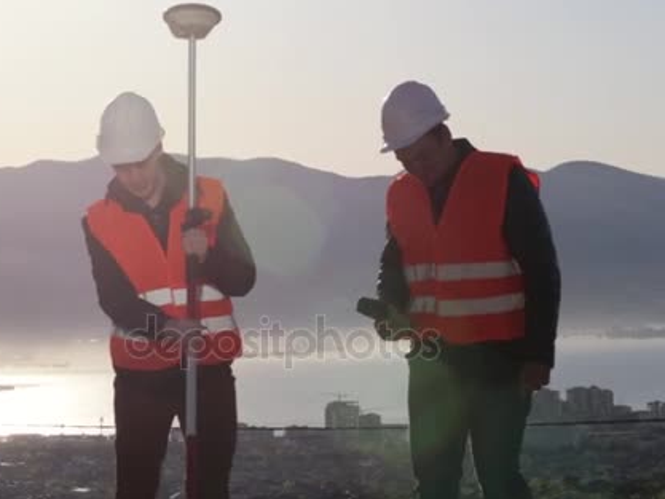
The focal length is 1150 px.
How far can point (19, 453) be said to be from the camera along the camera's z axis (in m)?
46.2

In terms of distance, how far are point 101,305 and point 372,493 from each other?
2395 centimetres

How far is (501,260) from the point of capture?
406cm

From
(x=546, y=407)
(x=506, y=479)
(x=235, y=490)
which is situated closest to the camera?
(x=506, y=479)

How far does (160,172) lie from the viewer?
14.4 feet

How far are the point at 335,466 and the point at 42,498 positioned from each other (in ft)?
27.9

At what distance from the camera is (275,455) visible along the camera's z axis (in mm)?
35434

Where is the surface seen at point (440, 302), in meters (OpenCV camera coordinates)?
(0.38, 0.19, 4.10)

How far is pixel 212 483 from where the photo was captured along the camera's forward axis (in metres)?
4.28

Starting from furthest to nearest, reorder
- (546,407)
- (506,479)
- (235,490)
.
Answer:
1. (546,407)
2. (235,490)
3. (506,479)

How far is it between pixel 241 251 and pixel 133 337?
52 centimetres

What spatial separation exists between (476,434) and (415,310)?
1.69 feet

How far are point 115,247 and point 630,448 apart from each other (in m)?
40.1

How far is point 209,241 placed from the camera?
14.0 feet

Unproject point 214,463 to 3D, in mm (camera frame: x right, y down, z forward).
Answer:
(-440, 797, 4287)

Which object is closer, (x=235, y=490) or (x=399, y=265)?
(x=399, y=265)

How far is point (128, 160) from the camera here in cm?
421

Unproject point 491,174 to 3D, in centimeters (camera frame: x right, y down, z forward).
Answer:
(56, -26, 407)

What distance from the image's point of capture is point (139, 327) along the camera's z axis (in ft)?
14.0

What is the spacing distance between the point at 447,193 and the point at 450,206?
3.2 inches

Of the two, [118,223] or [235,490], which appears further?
[235,490]

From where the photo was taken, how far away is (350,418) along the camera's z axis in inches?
2271
